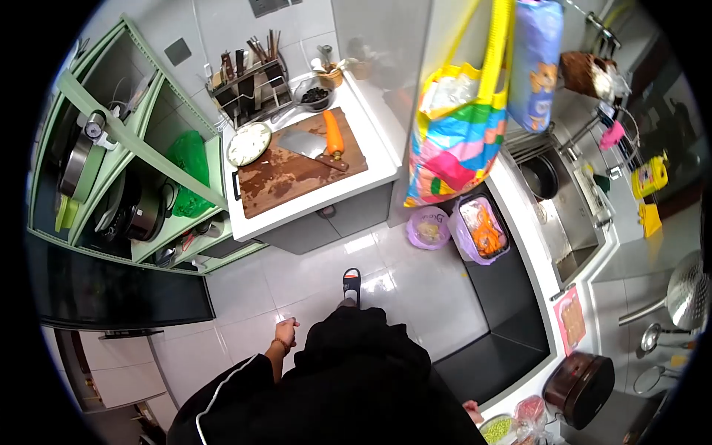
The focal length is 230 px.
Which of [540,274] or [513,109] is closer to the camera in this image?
[513,109]

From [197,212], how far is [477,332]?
1689 millimetres

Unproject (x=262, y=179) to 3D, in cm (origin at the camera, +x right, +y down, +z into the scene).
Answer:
(-37.8, -14.8, 71.4)

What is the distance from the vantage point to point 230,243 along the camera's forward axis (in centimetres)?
132.7

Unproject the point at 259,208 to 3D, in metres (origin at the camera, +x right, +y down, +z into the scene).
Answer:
(-0.372, -0.046, 0.693)

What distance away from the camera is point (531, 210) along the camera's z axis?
2.298ft

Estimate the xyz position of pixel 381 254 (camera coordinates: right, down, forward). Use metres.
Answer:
(0.066, 0.211, 1.518)

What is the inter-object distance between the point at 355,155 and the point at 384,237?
87.3cm

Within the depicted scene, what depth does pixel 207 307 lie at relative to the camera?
134.3 centimetres

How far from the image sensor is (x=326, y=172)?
71.1 cm

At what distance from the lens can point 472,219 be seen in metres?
0.890

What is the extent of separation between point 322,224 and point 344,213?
8.82 inches

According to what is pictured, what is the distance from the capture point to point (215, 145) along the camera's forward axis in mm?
828

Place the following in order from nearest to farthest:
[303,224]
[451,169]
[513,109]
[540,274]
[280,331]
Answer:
1. [513,109]
2. [451,169]
3. [280,331]
4. [540,274]
5. [303,224]

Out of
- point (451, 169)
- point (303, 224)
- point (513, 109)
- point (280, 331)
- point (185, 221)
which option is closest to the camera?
point (513, 109)

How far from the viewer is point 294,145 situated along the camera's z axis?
1.136 m

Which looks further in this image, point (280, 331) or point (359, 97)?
point (359, 97)

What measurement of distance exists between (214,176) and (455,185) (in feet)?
2.986

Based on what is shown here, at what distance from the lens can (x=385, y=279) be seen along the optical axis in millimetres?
1483

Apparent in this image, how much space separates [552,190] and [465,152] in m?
0.780

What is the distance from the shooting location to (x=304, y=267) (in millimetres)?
1497

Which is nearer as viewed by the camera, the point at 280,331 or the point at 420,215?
the point at 280,331

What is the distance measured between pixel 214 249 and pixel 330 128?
123.9 cm
